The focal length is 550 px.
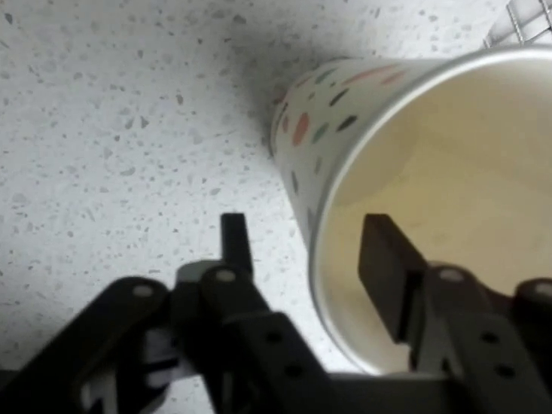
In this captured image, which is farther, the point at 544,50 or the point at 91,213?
the point at 91,213

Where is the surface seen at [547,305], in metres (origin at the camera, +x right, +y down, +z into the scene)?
(0.055, 0.020, 0.123)

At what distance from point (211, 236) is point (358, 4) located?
112 mm

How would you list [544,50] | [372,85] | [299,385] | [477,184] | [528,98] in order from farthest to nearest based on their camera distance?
[477,184] > [528,98] > [372,85] > [544,50] > [299,385]

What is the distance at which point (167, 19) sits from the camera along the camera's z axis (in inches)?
8.07

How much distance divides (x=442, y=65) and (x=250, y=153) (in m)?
0.121

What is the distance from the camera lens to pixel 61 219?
22.4 cm

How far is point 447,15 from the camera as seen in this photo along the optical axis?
0.230 metres

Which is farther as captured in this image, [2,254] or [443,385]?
[2,254]

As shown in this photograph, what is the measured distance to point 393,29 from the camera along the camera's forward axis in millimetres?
227

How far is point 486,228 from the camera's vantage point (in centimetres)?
19.5

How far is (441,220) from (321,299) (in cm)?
9.5

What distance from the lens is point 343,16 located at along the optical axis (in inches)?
8.66

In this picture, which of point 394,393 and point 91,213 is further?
point 91,213

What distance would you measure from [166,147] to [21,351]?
11.7cm

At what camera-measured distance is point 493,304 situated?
133 millimetres

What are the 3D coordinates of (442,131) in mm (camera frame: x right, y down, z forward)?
(62, -29, 220)

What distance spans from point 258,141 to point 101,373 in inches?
5.96

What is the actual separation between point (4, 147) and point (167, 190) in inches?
2.66

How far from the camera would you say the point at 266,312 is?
0.107 metres

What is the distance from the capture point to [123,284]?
117mm

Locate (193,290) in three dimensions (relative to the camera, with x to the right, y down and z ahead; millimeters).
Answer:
(-19, 19, 127)

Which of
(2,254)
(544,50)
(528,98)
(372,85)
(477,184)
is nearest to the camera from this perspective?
(544,50)
